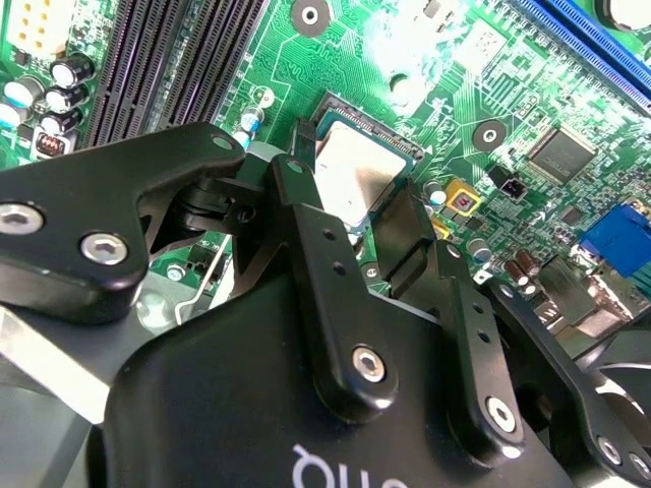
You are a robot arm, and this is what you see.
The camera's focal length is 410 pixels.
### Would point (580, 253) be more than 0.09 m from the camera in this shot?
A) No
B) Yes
B) Yes

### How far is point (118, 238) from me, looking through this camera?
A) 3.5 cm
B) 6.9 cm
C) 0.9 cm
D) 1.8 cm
B) 6.9 cm

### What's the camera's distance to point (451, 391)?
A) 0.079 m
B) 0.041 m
A) 0.079 m

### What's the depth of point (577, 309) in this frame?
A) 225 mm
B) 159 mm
B) 159 mm

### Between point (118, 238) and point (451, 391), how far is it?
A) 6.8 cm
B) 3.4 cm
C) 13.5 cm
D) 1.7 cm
A) 6.8 cm

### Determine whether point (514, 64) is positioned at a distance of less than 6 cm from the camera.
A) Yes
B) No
B) No

